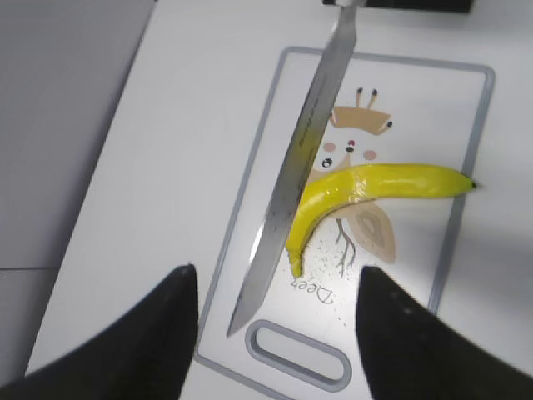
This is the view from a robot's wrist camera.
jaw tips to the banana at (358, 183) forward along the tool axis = 259 millimeters
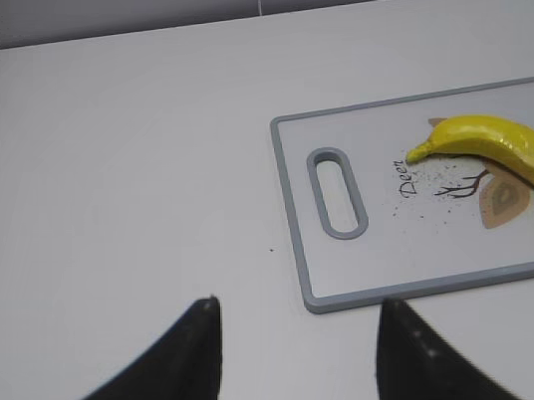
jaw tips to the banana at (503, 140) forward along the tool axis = 324 millimeters
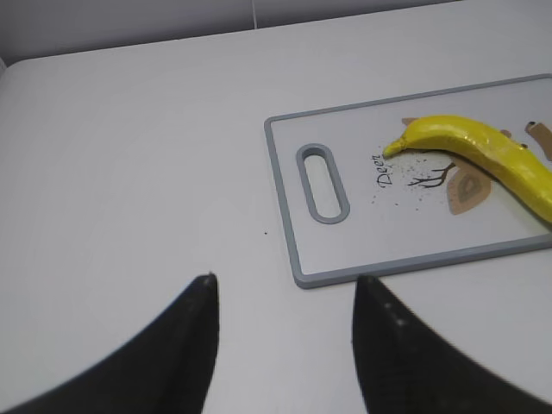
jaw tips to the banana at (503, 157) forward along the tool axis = 297 millimeters
